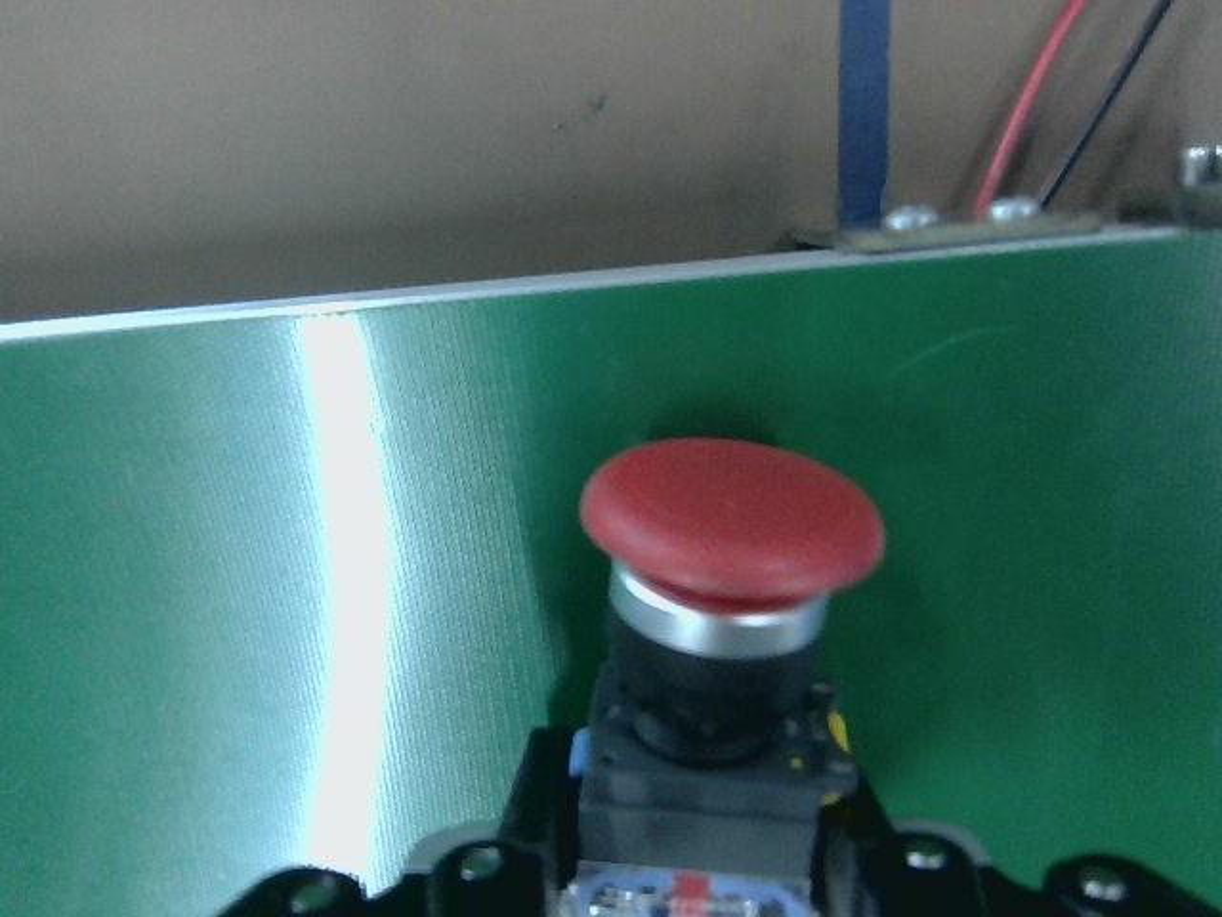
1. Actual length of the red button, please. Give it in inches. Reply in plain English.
Probably 1.8 inches.
